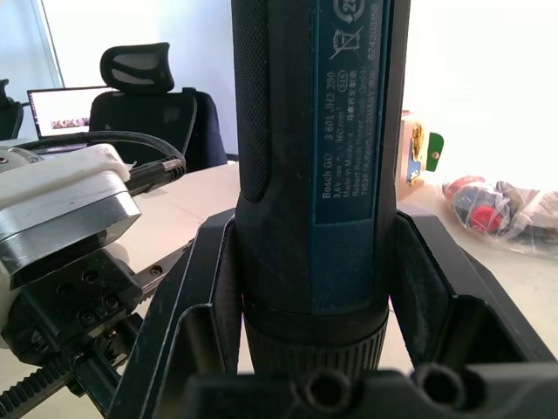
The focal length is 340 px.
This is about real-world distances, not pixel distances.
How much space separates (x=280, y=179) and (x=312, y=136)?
11 millimetres

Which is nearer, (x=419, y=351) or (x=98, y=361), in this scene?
(x=419, y=351)

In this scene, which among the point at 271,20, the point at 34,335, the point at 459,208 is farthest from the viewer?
the point at 459,208

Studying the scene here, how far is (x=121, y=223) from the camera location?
4.28 inches

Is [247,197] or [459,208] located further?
[459,208]

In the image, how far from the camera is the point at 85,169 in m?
0.106

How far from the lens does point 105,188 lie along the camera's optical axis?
10.7 cm

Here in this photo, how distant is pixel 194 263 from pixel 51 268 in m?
0.088

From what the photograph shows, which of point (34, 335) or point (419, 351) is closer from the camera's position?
point (419, 351)

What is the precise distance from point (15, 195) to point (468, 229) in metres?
0.467

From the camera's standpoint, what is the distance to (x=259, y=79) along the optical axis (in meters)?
0.065

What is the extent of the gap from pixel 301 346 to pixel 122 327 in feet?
0.298

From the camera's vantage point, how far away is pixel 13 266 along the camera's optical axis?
9.9 cm

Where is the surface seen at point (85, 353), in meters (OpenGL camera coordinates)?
(-0.073, -0.055, -0.128)

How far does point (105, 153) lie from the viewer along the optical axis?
112mm

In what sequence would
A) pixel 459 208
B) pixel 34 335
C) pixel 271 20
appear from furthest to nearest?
pixel 459 208 > pixel 34 335 > pixel 271 20

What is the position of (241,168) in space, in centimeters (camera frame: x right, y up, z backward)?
(-0.9, 0.9, -7.7)

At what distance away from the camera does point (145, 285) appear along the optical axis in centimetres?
15.2

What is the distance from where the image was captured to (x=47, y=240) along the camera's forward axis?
0.100 meters

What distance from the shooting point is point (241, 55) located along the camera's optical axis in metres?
0.067

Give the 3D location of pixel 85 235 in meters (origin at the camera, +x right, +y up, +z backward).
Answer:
(-0.059, -0.008, -0.103)

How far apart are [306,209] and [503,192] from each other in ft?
1.548
